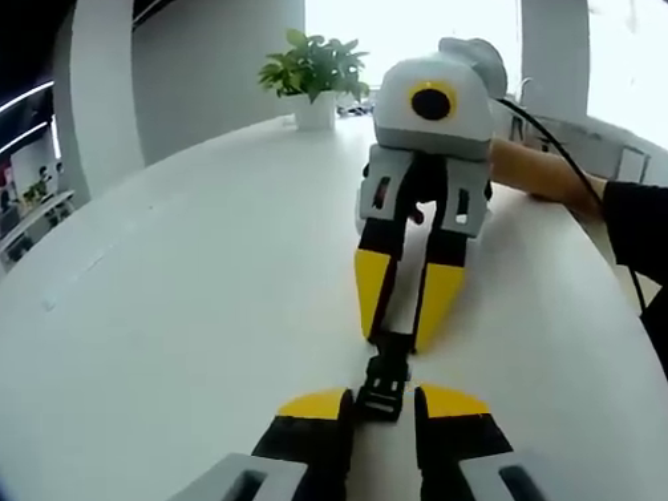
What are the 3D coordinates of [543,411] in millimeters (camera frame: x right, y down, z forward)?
(101, 81, 94)

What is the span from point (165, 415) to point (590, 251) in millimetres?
368

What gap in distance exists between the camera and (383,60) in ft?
6.40

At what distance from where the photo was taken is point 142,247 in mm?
285

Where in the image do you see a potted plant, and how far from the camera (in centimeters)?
(312, 71), 75.4 centimeters

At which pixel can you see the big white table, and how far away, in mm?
(136, 323), 180 mm

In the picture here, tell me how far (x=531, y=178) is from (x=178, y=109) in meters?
3.26

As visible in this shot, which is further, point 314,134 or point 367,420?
point 314,134

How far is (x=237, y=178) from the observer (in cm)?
45.8

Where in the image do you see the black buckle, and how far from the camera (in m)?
[385, 383], 0.120 m

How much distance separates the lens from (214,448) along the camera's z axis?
4.05 inches

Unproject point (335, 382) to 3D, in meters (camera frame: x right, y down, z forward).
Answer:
(-0.001, 0.067, 0.133)

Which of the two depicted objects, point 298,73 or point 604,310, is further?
point 298,73

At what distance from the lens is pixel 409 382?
127 millimetres

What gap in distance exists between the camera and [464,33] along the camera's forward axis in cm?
159.5

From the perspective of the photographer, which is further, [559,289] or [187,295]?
[187,295]

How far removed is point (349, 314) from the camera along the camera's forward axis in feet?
0.57

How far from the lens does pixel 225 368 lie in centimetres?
14.5

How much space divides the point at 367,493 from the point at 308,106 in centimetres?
91.4

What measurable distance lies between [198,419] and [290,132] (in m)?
0.87
